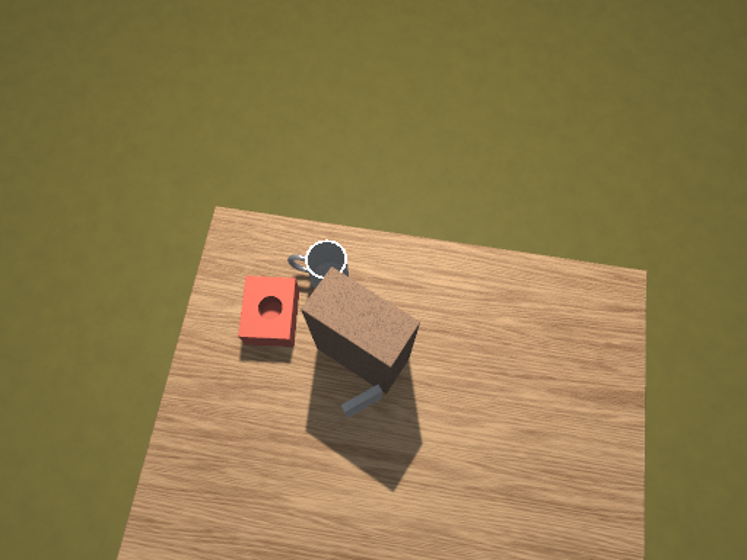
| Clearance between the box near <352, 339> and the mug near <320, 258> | 3.7 cm |
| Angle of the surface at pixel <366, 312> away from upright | 90 deg |
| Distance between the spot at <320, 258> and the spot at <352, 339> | 29.7 cm |
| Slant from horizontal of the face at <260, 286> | 0 deg |
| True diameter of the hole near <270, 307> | 4.0 cm |
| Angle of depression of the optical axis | 71 deg |
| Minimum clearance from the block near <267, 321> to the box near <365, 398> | 13.9 cm |
